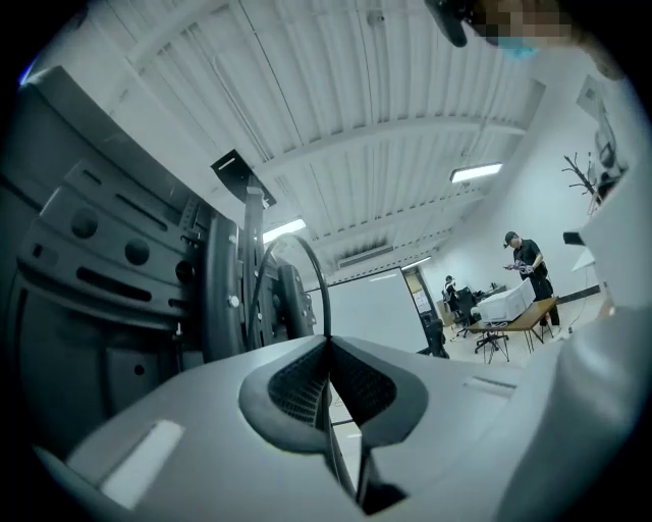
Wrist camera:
So how far is the point at [290, 196] from the point at [368, 209]? [m]
Answer:
1.30
Give me the range from the camera to the point at [376, 125]. [m]
Answer:
1.19
Determine the distance from the point at [350, 207] to the point at [376, 125]. [m]
Answer:
1.24
does the point at [303, 150] sit closer to the lens than the point at [368, 209] does
Return a boolean.
Answer:
True
Between the point at [350, 207] and the point at [290, 196], what's closest to the camera?
Answer:
point at [290, 196]
